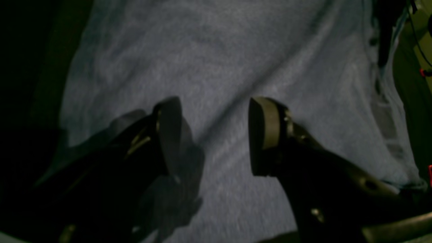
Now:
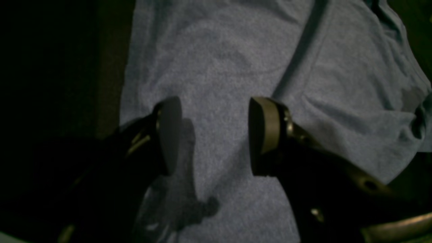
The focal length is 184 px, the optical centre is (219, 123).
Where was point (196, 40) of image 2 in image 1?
[174, 17]
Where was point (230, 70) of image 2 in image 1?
[209, 55]
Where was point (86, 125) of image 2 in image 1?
[19, 87]
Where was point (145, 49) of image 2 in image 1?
[112, 13]
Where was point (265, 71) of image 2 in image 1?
[246, 63]
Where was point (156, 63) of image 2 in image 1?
[123, 32]
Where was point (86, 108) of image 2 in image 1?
[22, 67]
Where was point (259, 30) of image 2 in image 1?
[244, 22]
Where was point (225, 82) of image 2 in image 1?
[201, 66]
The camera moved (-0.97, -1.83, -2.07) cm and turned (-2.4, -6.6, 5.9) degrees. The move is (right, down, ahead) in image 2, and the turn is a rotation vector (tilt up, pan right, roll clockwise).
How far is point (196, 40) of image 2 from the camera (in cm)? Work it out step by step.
Match in image 1: (174, 17)
Lens distortion: small
Without the rotation = (174, 17) rotated by (2.4, 6.6, -5.9) degrees = (184, 13)
Disparity in y = 13 − 40 = -27 px
Pixels from centre = 13 − 123 = -110 px
Depth = (focal length × move down − pixels from centre × move ahead) / disparity = (184 × (-1.83) − (-110) × (-2.07)) / (-27) = (-336.72 − 227.7) / (-27) = -564.42 / (-27) = 20.9 cm
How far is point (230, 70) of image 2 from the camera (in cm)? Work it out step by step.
Match in image 1: (209, 55)
Lens distortion: small
Without the rotation = (209, 55) rotated by (2.4, 6.6, -5.9) degrees = (223, 47)
Disparity in y = 47 − 70 = -23 px
Pixels from centre = 47 − 123 = -76 px
Depth = (focal length × move down − pixels from centre × move ahead) / disparity = (184 × (-1.83) − (-76) × (-2.07)) / (-23) = (-336.72 − 157.32) / (-23) = -494.04 / (-23) = 21.5 cm
